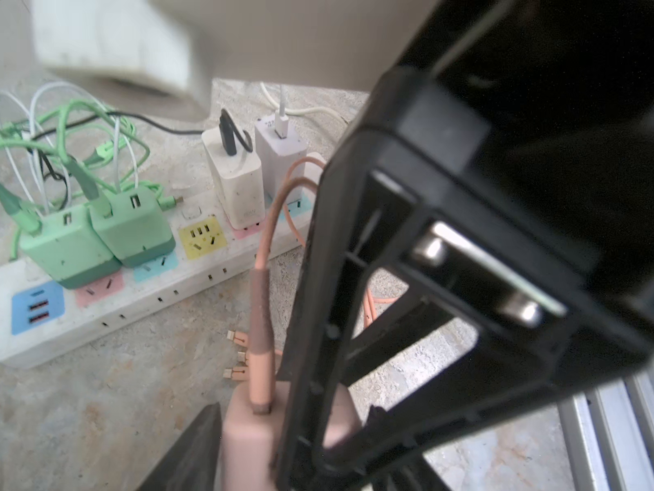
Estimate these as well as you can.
**how far away is the white power strip seen at (166, 293) from the camera in this shot**
0.203 meters

**Does the surface at (255, 361) appear deeper in the image than the surface at (19, 362)?**
nope

**What's the z-distance of the surface at (171, 340) from the camera?**
0.203 meters

**Find the depth of the surface at (49, 349).**
0.171 meters

**Which is the far one, the surface at (429, 443) or the surface at (52, 263)?**
the surface at (52, 263)

**Give the depth of the surface at (50, 429) relative to the camera.**
0.159 meters

